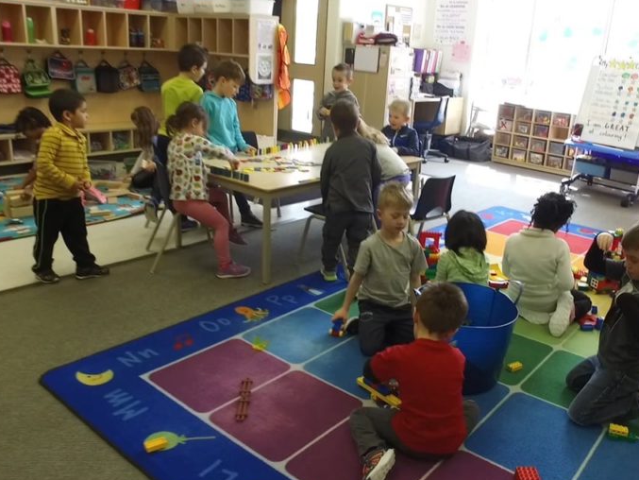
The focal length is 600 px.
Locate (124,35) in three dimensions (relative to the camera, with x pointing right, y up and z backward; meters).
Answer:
(-2.17, 2.29, -6.91)

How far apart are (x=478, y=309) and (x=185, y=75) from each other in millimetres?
3002

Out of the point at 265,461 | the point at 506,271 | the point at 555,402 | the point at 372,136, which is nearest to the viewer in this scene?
the point at 265,461

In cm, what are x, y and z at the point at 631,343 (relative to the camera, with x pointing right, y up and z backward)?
(128, -42, -235)

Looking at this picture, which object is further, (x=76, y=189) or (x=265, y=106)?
(x=265, y=106)

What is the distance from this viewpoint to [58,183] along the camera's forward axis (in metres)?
3.69

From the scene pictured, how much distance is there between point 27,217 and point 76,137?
5.71 ft

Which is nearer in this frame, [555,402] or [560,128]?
[555,402]

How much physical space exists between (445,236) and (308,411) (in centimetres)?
121

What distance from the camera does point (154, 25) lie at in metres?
7.31

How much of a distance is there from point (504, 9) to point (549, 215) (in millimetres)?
6565

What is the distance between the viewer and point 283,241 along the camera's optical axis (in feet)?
15.8

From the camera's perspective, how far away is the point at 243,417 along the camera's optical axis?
2.53 m

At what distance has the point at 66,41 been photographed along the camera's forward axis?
6509mm

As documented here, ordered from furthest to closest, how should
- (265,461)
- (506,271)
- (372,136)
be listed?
(372,136), (506,271), (265,461)

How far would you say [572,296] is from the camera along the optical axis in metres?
3.53

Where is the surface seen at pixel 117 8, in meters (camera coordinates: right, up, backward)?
(-2.17, 2.51, -6.69)

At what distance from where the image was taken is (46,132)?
12.0 feet

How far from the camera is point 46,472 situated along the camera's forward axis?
2.25 meters

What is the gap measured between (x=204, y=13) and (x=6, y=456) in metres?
5.77

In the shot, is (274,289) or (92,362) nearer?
(92,362)

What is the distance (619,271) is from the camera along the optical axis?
12.4 ft

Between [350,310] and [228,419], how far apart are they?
1.22m
